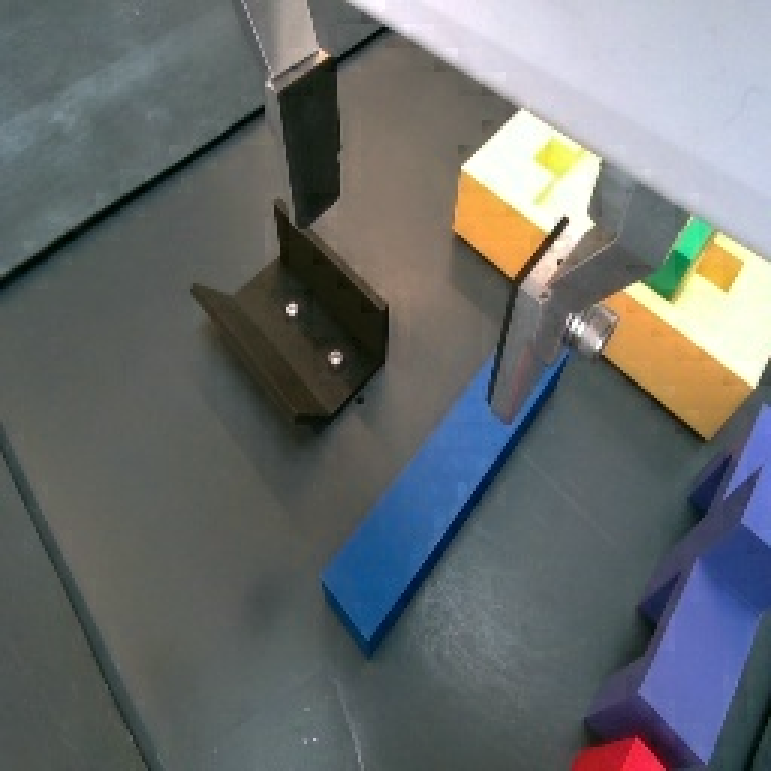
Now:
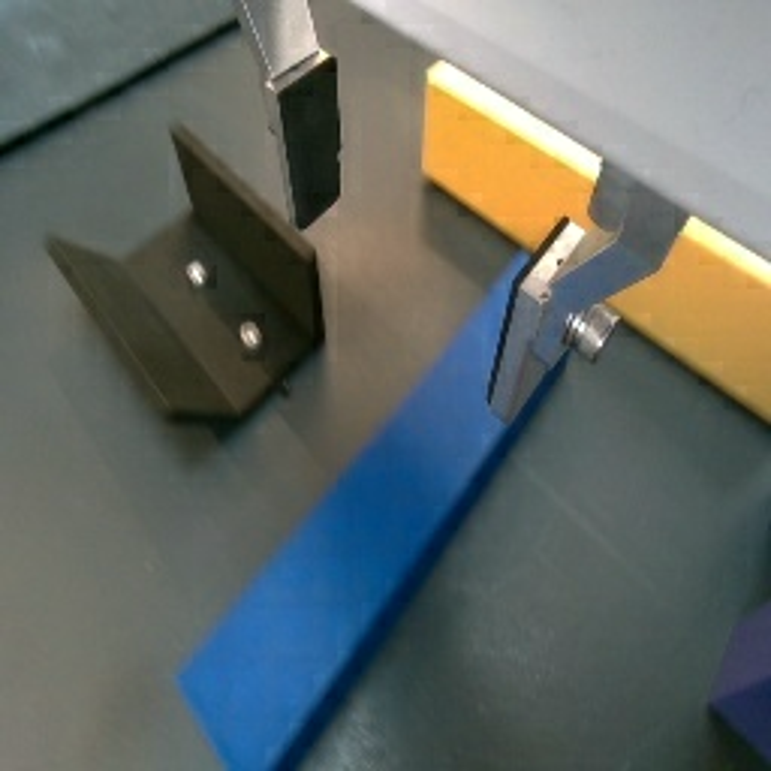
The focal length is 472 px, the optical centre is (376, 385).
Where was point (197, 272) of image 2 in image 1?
[293, 309]
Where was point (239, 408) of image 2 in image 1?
[332, 410]
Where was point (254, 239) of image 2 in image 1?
[339, 290]
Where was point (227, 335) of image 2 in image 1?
[317, 357]
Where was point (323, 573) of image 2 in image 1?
[404, 518]
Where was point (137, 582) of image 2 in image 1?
[271, 525]
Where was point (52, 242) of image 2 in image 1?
[196, 288]
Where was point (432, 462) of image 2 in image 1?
[468, 452]
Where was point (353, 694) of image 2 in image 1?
[416, 596]
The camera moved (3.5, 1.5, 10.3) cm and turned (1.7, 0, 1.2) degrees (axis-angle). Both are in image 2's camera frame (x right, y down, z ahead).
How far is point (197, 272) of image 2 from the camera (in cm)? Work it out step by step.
Match in image 1: (293, 309)
Lens distortion: small, but non-square pixels can throw off triangulation
Estimated depth ~ 26.2 cm
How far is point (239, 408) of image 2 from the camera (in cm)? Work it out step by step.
Match in image 1: (332, 410)
Lens distortion: small
With the camera's turn undone = (332, 410) rotated by (-1.7, 0, -1.2) degrees = (333, 425)
Disparity in x = 333 - 239 = 94 px
Pixels from centre = 333 - 376 = -43 px
Depth = (focal length * move right - pixels from centre * move ahead) / disparity = (472 * 3.5 - (-43) * 10.3) / 94 = (1652 - (-442.9)) / 94 = 2094.9 / 94 = 22.3 cm
